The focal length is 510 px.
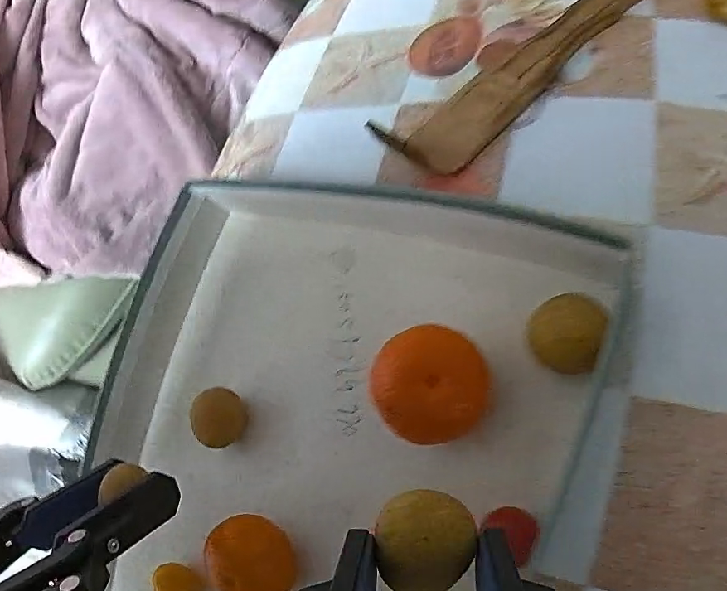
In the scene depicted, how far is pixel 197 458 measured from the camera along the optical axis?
0.730 feet

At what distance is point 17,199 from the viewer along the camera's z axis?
20.98 inches

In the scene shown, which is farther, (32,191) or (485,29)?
(32,191)

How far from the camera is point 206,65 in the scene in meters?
0.513

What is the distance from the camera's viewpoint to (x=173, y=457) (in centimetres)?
23.1

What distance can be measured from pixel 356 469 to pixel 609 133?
173mm

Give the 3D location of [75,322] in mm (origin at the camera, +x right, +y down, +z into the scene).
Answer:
(-378, 13, 595)

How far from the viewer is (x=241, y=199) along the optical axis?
243 millimetres

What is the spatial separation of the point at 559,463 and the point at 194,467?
16.4 cm

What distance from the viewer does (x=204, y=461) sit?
220 mm

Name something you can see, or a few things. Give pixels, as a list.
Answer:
- cherry tomato (512,534)

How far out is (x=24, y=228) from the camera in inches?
20.44

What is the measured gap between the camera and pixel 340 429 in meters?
0.192

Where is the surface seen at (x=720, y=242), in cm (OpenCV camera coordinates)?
(12.7, -2.7, 15.3)

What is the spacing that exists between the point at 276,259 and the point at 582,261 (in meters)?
0.138

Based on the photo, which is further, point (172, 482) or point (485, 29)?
point (485, 29)

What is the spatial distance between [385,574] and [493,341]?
0.096 meters

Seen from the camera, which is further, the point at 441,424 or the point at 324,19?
the point at 324,19
